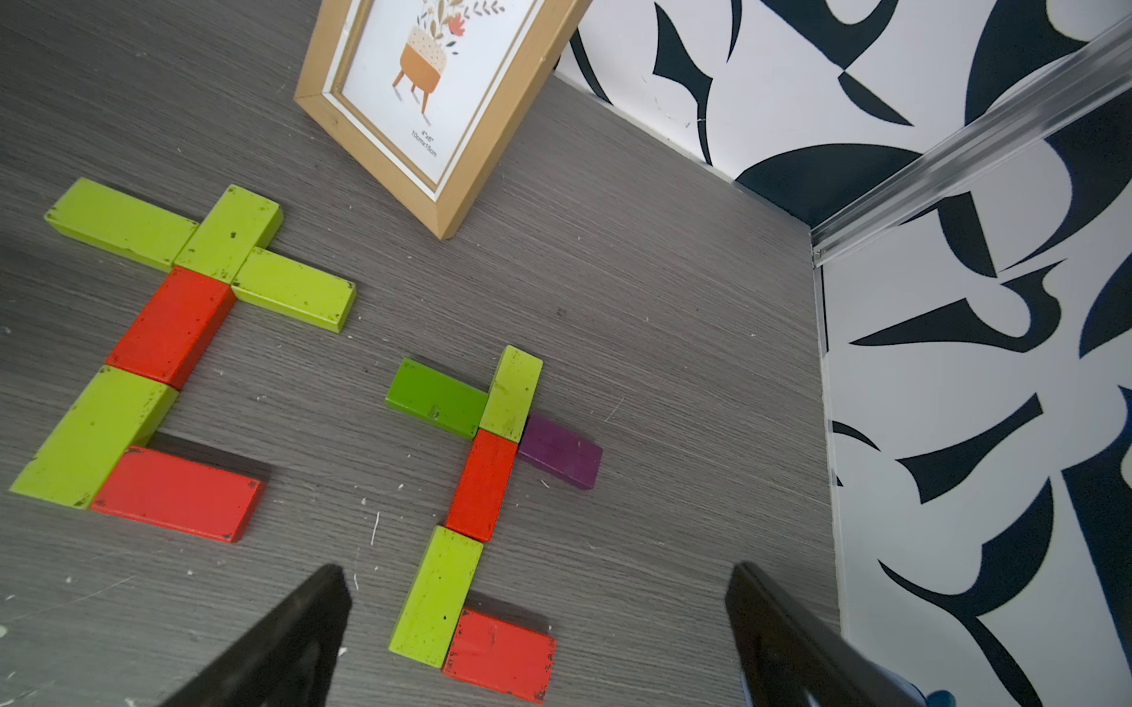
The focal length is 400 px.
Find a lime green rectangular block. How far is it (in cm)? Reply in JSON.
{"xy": [96, 214], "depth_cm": 22.1}
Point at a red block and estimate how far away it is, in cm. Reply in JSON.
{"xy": [159, 489], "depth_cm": 19.2}
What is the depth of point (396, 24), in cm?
24.8
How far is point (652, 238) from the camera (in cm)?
39.2
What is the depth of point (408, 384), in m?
0.246
